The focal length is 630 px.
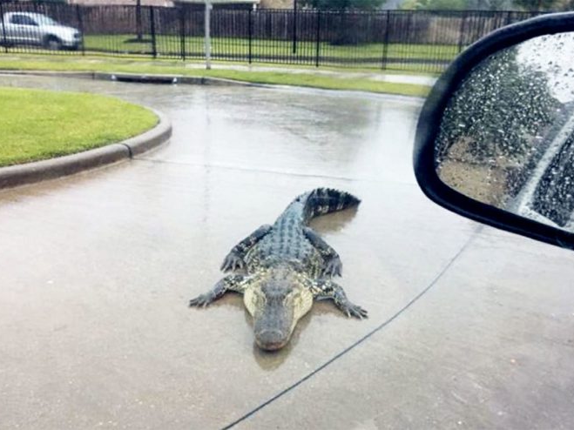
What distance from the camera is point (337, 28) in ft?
72.0

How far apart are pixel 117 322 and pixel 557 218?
95.9 inches

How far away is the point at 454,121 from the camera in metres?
2.25

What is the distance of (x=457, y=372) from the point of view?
311 centimetres

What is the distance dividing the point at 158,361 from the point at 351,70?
1880 cm

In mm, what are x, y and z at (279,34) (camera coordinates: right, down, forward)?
(-297, -6896, 23900)

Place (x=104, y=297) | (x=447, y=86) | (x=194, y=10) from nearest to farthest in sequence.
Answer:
(x=447, y=86)
(x=104, y=297)
(x=194, y=10)

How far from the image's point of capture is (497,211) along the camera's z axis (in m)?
2.04

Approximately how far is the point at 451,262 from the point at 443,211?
1352mm

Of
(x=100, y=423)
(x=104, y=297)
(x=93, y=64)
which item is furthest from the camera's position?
(x=93, y=64)

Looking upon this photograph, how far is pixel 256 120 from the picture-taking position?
10471 millimetres

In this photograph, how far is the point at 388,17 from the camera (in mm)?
20834

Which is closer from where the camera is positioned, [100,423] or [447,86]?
[447,86]

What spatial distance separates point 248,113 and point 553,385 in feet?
29.0

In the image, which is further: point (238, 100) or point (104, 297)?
point (238, 100)

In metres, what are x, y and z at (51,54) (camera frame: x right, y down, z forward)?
(-8.80, -6.02, 23.60)

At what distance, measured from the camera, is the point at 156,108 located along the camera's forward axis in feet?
37.6

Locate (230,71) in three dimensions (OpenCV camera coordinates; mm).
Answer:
(-1616, -4094, 17922)

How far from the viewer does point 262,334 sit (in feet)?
10.7

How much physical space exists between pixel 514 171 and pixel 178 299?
228 centimetres

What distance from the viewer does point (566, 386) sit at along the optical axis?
3.02m

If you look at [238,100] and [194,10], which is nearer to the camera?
[238,100]

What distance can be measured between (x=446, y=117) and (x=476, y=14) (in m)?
18.5
